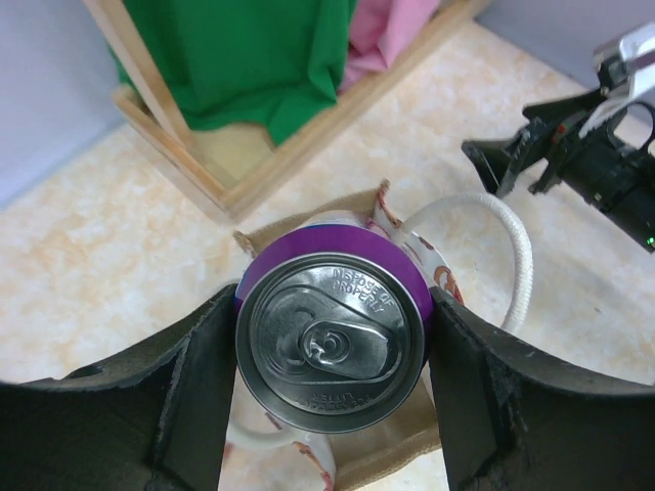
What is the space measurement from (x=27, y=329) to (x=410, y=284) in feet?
1.655

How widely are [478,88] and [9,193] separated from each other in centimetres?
65.5

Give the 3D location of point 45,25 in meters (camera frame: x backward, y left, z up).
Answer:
(-0.442, 0.321, 0.247)

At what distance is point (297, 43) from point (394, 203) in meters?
0.216

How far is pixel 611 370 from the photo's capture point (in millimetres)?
427

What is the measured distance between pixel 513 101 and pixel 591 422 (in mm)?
608

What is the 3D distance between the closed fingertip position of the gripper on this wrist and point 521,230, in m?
0.126

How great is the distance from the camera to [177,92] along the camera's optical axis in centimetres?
51.1

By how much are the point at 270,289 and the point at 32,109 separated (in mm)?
544

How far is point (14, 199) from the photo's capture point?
1.678 feet

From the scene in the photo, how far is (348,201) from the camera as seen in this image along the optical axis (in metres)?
0.340

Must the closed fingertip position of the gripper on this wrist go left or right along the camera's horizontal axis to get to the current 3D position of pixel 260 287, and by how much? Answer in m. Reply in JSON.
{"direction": "left", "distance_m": 0.022}

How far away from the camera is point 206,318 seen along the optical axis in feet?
0.358

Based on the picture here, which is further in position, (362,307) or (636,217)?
(636,217)

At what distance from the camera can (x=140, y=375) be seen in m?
0.071

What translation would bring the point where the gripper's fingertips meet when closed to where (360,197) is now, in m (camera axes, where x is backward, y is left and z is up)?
(-0.190, -0.023, 0.060)

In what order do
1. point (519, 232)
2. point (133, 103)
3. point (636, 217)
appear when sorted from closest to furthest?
1. point (519, 232)
2. point (636, 217)
3. point (133, 103)

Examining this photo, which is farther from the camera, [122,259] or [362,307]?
[122,259]

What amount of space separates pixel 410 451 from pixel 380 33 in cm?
46.0

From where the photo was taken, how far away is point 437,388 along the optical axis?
0.122m

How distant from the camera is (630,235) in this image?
0.346 meters

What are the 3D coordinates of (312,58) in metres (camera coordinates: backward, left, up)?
(-0.427, 0.022, 0.201)

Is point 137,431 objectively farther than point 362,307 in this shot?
No

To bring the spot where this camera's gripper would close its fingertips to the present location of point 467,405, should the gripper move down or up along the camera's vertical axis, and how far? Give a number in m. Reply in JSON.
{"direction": "down", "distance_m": 0.019}

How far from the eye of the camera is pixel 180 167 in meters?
0.493

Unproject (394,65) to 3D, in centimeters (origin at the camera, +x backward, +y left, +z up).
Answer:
(-53.0, -8.2, 24.0)

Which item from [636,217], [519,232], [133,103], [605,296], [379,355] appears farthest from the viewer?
[133,103]
